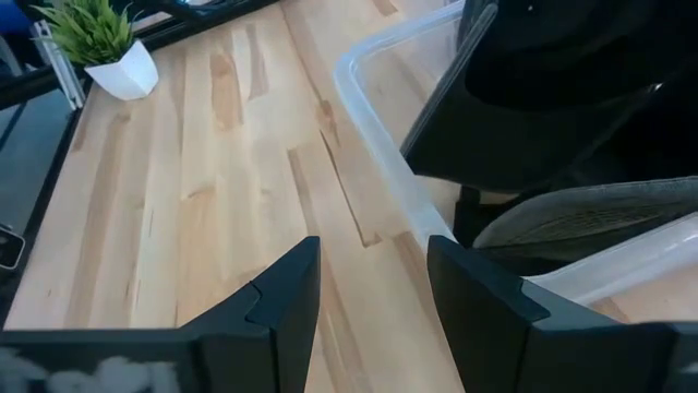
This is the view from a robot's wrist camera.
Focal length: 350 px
The range from the camera to the surface at <366, 289> is 28.1 cm.
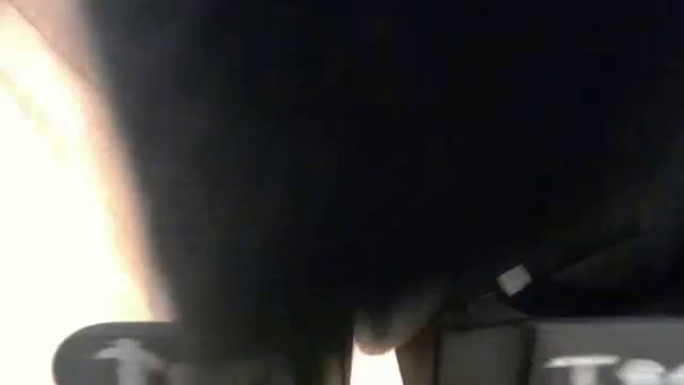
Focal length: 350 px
The range from the camera to the surface at <36, 308> is 30.7 cm.
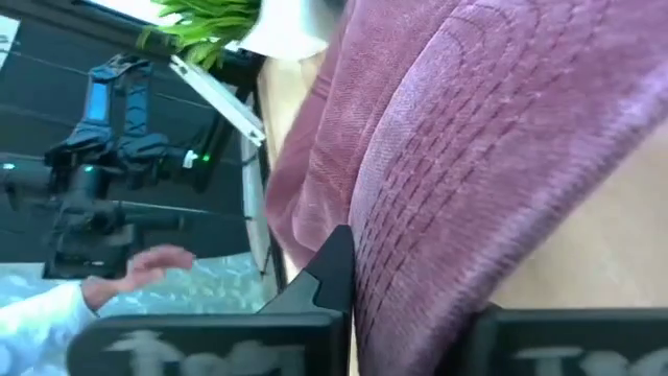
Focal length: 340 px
The range from the camera to the surface at <508, 205> is 5.3 cm.
